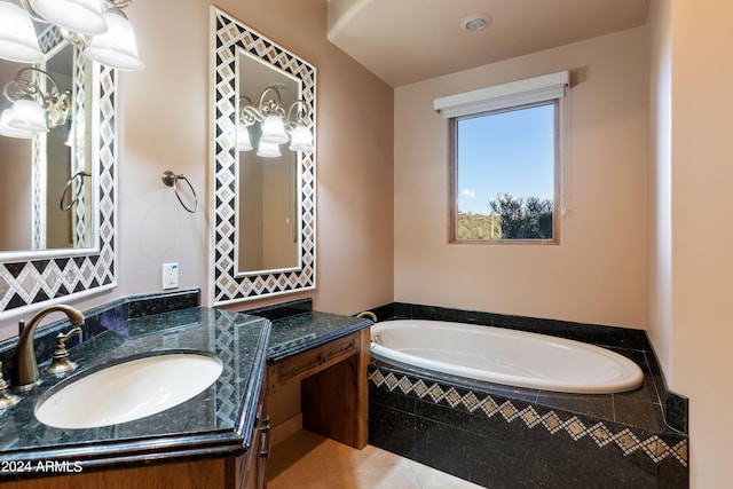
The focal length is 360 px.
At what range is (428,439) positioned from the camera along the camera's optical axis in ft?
6.18

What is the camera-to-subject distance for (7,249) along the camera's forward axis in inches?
36.3

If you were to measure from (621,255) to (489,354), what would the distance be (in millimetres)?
1099

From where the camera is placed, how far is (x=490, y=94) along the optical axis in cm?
272

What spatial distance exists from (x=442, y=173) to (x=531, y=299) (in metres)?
1.22

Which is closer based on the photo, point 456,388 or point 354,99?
point 456,388

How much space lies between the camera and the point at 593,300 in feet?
8.07

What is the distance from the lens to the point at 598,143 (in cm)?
242

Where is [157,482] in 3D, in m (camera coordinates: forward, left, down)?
(0.64, 0.37, 0.43)

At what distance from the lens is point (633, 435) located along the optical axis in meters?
1.41

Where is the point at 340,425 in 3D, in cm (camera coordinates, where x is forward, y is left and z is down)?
(213, 15, 107)

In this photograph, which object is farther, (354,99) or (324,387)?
(354,99)

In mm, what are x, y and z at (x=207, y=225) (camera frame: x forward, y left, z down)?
(1758, 777, -95)

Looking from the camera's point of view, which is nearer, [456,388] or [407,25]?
[456,388]

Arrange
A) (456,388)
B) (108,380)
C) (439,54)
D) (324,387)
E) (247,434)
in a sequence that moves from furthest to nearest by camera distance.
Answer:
1. (439,54)
2. (324,387)
3. (456,388)
4. (108,380)
5. (247,434)

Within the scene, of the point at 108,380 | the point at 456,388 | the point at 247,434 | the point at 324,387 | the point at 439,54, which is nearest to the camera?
the point at 247,434

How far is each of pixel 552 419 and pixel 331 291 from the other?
150 cm

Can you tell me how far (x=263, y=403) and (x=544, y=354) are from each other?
2.00m

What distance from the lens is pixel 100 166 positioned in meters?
1.32

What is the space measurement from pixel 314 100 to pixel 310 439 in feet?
7.01

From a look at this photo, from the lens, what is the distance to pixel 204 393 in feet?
2.61

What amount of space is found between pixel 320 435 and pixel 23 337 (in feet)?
5.74

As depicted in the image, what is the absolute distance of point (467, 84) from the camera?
290cm
